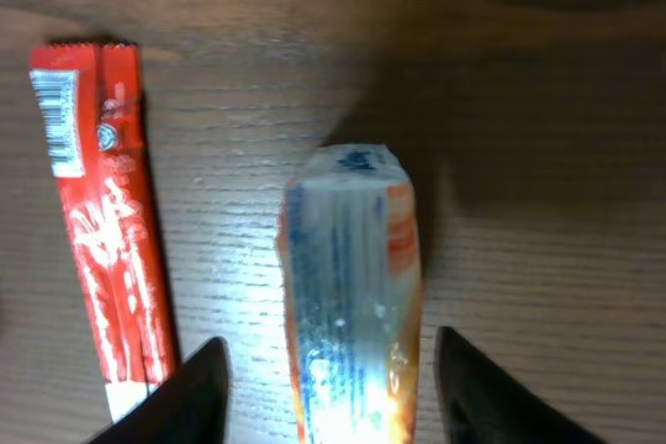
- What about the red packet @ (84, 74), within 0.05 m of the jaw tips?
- No
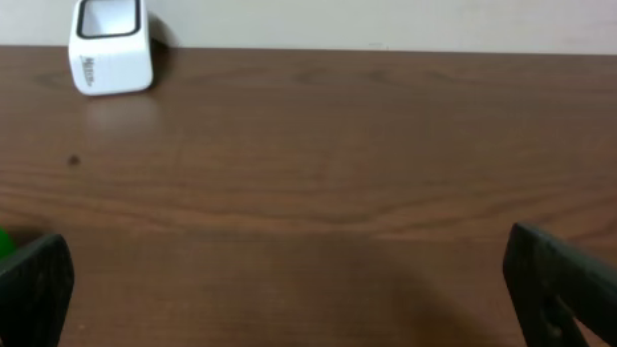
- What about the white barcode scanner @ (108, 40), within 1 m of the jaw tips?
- Yes
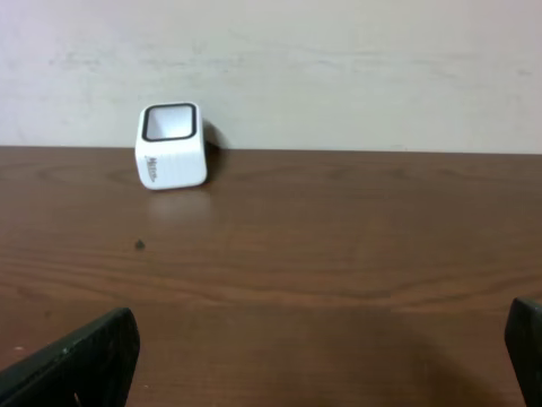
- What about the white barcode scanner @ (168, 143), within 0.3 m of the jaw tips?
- No
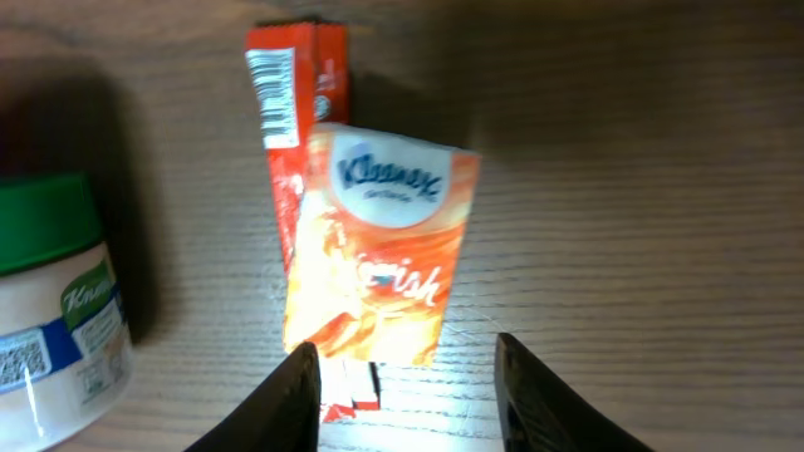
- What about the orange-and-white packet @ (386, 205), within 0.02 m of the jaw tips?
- No
